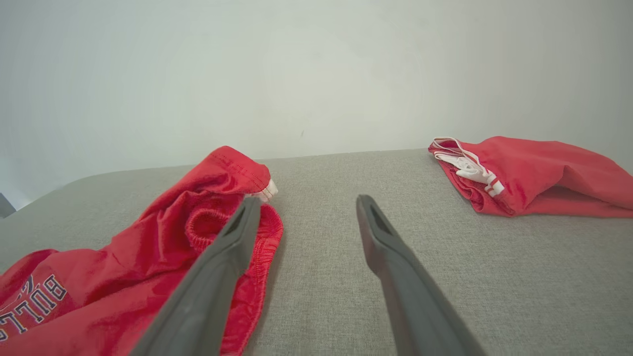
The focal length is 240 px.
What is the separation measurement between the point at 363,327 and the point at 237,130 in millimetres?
589

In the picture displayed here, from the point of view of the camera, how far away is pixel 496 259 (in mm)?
208

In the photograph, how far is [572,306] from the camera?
16.7cm

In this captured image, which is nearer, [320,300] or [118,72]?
[320,300]

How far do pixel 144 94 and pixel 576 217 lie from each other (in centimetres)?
86.7

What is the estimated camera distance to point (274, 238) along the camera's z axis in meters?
0.239

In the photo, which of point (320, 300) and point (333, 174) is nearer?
point (320, 300)

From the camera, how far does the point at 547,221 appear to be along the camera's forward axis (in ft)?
0.778

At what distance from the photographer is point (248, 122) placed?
0.622 m

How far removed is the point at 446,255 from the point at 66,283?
345 mm

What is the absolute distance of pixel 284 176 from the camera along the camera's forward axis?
38.5cm

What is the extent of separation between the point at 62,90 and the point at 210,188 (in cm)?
81.4

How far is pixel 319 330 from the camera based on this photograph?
178 mm

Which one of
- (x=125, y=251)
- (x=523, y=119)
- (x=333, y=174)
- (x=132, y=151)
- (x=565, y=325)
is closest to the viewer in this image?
(x=565, y=325)

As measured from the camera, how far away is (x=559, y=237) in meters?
0.219

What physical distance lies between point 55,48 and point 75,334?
32.72 inches

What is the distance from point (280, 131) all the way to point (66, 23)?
59.7cm

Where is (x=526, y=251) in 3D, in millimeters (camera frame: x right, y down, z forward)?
(187, 49, 211)

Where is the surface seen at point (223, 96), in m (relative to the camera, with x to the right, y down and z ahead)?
(-0.233, -0.248, 0.596)

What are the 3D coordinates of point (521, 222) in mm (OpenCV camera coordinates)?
(208, 26, 240)

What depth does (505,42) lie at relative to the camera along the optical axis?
1.533ft

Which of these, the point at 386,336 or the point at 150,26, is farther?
the point at 150,26

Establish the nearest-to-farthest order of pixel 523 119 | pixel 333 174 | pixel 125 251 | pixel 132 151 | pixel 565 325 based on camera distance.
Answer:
pixel 565 325
pixel 125 251
pixel 333 174
pixel 523 119
pixel 132 151
